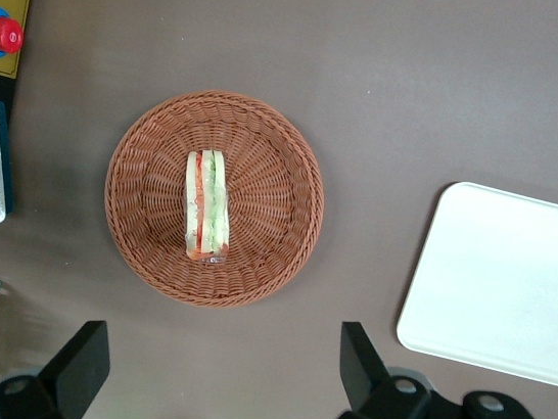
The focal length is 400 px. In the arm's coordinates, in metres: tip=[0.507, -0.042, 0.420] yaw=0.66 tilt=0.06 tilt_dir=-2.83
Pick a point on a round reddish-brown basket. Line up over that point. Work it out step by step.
Round reddish-brown basket: at (271, 167)
Where the gripper would land: (262, 195)
Gap right in the image ~ 0.012 m
Gap up in the image ~ 0.040 m
Image right, in the arm's axes = (cos(yaw), sin(yaw)) = (cos(0.66), sin(0.66)) = (0.790, 0.613)
Image up, in the arm's axes = (-sin(yaw), cos(yaw)) = (-0.613, 0.790)
Move = gap right * image right + gap up * image up = 0.012 * (0.790, 0.613) + 0.040 * (-0.613, 0.790) = (-0.015, 0.039) m
Target = tip + move = (0.507, -0.042) + (-0.015, 0.039) = (0.492, -0.003) m
Length of the move = sqrt((-0.015)**2 + 0.039**2) = 0.042 m
Lined up before moving (within 0.02 m)? 0.042 >= 0.02, so no
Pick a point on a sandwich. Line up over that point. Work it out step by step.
Sandwich: at (207, 223)
Where the gripper would land: (262, 195)
Gap right in the image ~ -0.063 m
Gap up in the image ~ -0.021 m
Image right, in the arm's axes = (cos(yaw), sin(yaw)) = (cos(0.66), sin(0.66)) = (0.790, 0.613)
Image up, in the arm's axes = (-sin(yaw), cos(yaw)) = (-0.613, 0.790)
Move = gap right * image right + gap up * image up = -0.063 * (0.790, 0.613) + (-0.021) * (-0.613, 0.790) = (-0.037, -0.055) m
Target = tip + move = (0.507, -0.042) + (-0.037, -0.055) = (0.470, -0.097) m
Length of the move = sqrt((-0.037)**2 + (-0.055)**2) = 0.066 m
Lined up before moving (within 0.02 m)? 0.066 >= 0.02, so no
